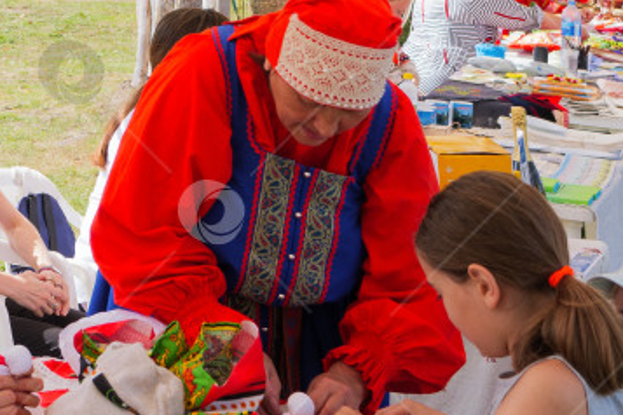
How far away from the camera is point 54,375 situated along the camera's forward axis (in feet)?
8.26

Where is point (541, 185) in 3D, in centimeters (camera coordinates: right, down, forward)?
(87, -8, 454)

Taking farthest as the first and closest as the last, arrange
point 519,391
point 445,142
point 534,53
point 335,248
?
1. point 534,53
2. point 445,142
3. point 335,248
4. point 519,391

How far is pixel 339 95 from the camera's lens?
211 centimetres

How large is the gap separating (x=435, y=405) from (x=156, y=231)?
154cm

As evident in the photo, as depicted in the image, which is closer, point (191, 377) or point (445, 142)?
point (191, 377)

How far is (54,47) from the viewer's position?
14797 millimetres

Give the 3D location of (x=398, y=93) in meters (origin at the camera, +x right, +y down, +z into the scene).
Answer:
(0.18, -0.23, 2.44)

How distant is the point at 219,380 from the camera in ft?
6.76

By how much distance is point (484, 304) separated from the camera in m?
2.08

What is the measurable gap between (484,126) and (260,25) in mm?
3069

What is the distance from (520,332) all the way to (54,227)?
288cm

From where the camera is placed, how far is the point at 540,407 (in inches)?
77.6

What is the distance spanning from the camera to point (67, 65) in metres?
14.2

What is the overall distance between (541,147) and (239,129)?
3208 mm

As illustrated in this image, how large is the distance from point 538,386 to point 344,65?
0.63 metres

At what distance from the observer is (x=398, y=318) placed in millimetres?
2335

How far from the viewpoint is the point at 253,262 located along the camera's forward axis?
2.33 meters

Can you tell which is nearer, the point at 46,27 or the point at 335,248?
the point at 335,248

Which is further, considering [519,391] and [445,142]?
[445,142]

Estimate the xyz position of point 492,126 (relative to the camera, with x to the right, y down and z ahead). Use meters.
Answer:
(0.80, -0.36, 5.30)

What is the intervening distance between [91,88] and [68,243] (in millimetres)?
9169

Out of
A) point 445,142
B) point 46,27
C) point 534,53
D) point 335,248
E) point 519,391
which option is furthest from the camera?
point 46,27
